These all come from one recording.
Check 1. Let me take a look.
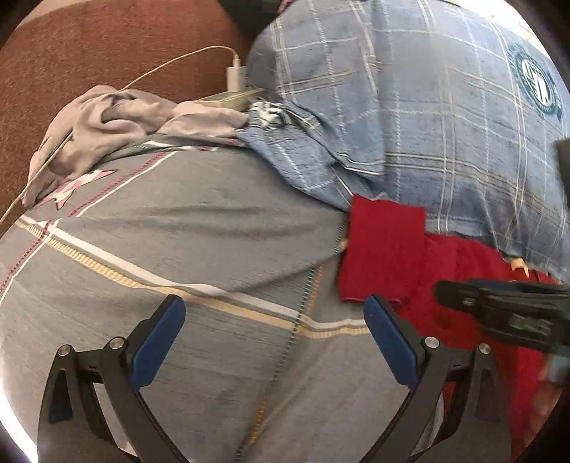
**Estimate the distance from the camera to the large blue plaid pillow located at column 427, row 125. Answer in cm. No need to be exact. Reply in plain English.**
I'd say 22 centimetres.

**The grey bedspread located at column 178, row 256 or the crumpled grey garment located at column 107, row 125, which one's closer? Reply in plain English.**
The grey bedspread is nearer the lens.

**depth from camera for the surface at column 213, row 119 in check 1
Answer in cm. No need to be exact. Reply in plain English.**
The camera is 23 centimetres from the surface at column 213, row 119 in check 1.

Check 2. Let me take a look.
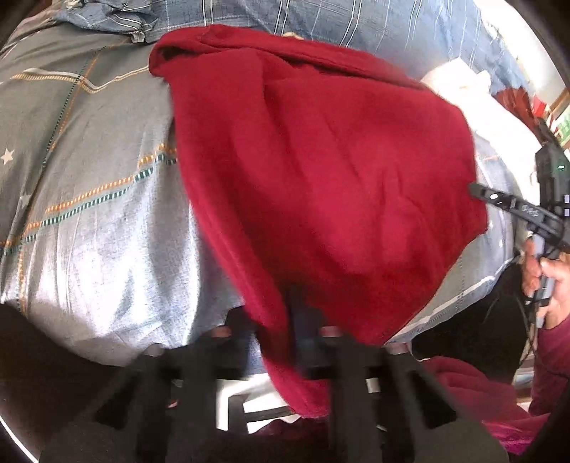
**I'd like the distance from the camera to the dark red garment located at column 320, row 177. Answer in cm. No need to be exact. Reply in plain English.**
13 centimetres or so.

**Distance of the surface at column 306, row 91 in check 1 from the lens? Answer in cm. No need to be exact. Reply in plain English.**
Close to 28 centimetres.

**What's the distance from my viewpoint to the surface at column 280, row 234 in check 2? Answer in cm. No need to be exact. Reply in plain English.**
It's about 12 centimetres away.

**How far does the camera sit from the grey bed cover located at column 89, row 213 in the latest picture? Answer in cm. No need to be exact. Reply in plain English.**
11 centimetres, roughly.

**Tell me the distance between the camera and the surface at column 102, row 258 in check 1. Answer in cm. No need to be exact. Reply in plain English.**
I'd say 11 centimetres.

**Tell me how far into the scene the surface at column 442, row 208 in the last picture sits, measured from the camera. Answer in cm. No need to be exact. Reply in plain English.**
14 centimetres from the camera.

